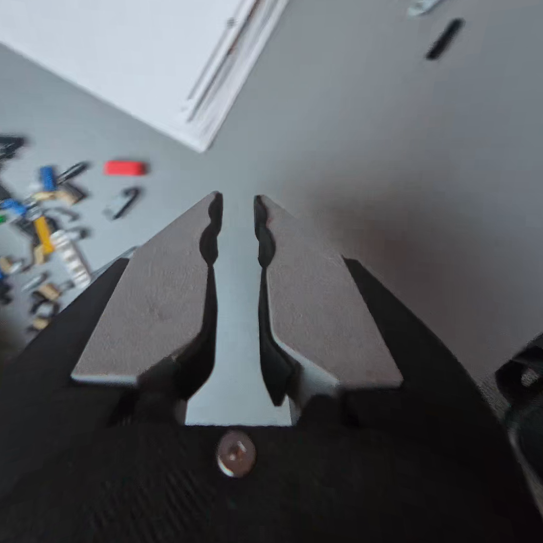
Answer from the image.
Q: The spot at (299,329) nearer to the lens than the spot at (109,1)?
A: Yep.
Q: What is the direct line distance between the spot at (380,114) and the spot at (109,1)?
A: 17.3 centimetres.
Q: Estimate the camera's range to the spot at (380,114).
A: 18.1 centimetres.
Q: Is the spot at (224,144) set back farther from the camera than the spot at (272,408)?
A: Nope.
